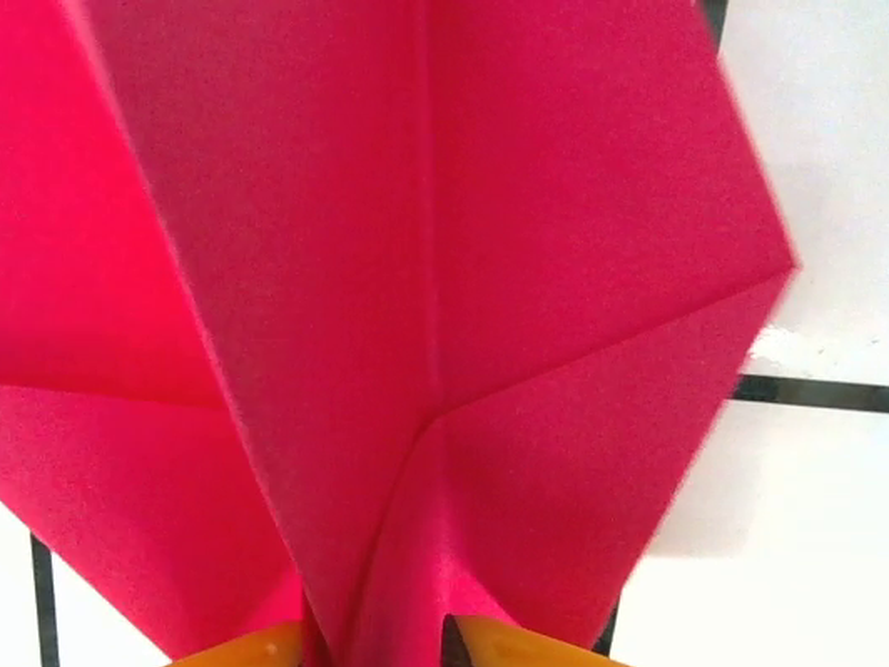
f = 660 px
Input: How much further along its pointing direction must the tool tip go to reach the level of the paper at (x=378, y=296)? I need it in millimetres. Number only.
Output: 7
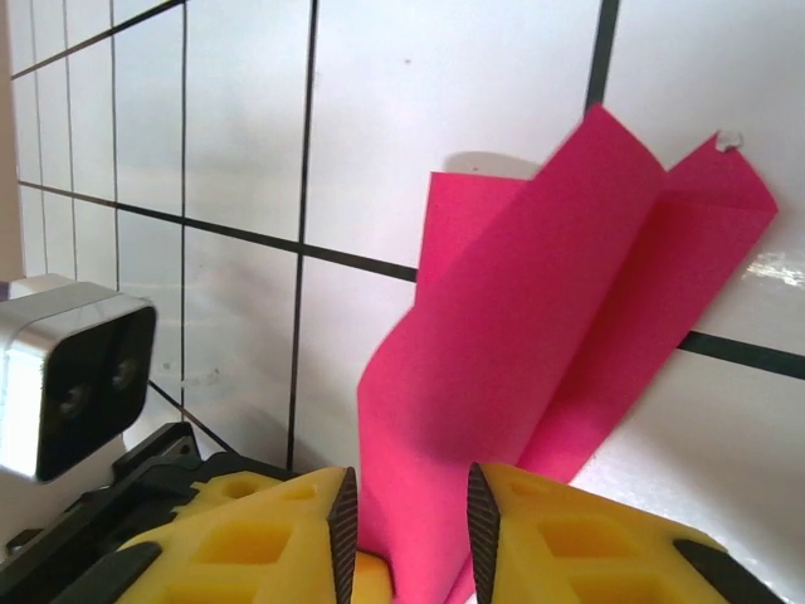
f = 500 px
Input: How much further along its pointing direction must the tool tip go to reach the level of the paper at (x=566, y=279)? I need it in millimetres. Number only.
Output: 23
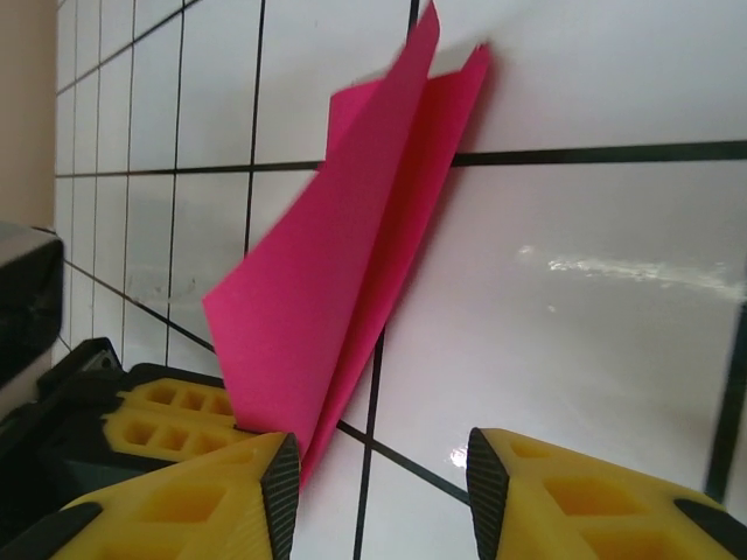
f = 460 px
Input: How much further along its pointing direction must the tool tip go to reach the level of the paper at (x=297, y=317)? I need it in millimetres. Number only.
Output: 45
